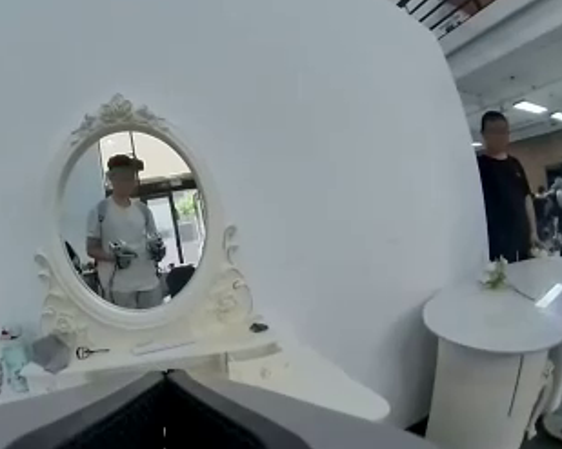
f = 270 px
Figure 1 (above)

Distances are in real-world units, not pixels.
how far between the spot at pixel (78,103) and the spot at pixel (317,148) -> Somewhere around 32.4 inches.
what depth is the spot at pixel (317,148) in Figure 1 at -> That's 40.5 inches.
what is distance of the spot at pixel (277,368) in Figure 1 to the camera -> That's 26.3 inches.
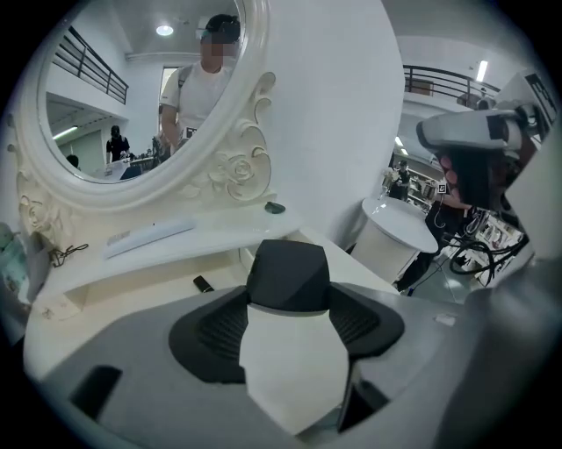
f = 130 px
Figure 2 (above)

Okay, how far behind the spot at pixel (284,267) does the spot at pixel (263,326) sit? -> Around 3.6 inches deeper.
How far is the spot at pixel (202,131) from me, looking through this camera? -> Estimated at 7.6 inches.
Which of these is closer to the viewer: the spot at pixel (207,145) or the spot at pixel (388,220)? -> The spot at pixel (207,145) sits closer.
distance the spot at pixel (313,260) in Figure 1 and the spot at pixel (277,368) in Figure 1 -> Looks like 16.4 inches.
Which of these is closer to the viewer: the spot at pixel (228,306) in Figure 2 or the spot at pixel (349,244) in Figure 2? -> The spot at pixel (228,306) in Figure 2, I think.
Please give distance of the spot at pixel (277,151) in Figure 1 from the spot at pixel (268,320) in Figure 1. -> roughly 22.1 inches
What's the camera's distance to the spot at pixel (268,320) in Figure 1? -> Maybe 35.2 inches.
